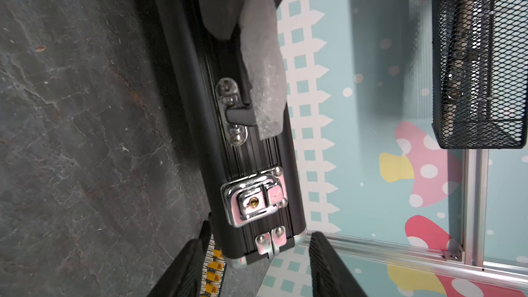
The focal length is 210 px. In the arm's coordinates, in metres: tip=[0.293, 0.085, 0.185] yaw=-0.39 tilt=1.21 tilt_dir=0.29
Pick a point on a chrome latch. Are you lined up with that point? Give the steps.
Chrome latch: pixel (254, 202)
Going straight down, the gripper lands at: (60, 217)
Gap right in the image ~ 0.025 m
Gap up in the image ~ 0.019 m
Image right, in the arm's axes = (cos(yaw), sin(yaw)) = (cos(-0.39), sin(-0.39)) = (0.925, -0.380)
Image up, in the arm's axes = (-sin(yaw), cos(yaw)) = (0.380, 0.925)
Move = gap right * image right + gap up * image up = 0.025 * (0.925, -0.380) + 0.019 * (0.380, 0.925) = (0.030, 0.008) m
Goal = tip + move = (0.293, 0.085) + (0.030, 0.008) = (0.323, 0.093) m
Length of the move = sqrt(0.030**2 + 0.008**2) = 0.031 m
Lined up (within 0.02 m)? 0.031 >= 0.02, so no
